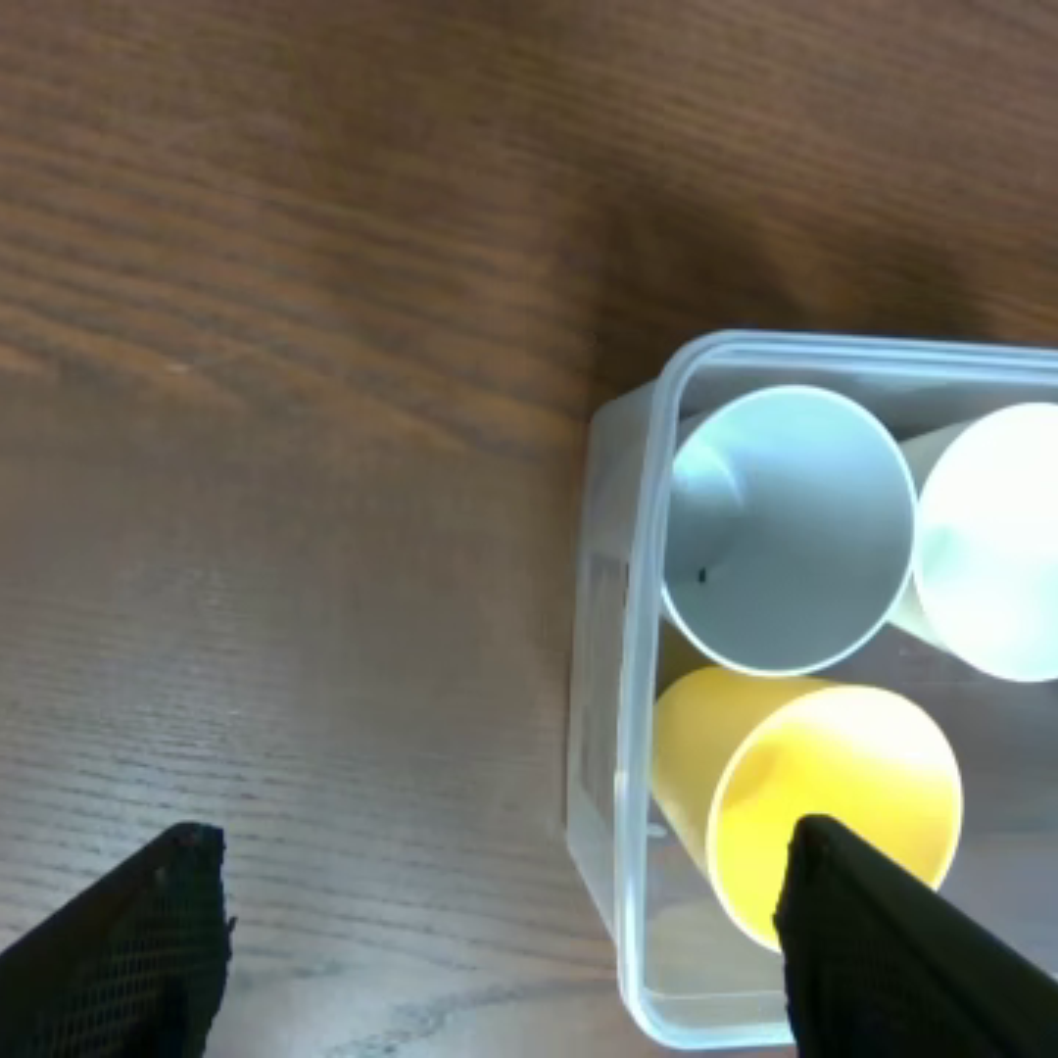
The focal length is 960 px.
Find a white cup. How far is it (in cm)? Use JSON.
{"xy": [1035, 539], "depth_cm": 28.1}
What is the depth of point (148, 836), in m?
0.314
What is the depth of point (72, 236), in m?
0.298
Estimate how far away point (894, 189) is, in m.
0.350
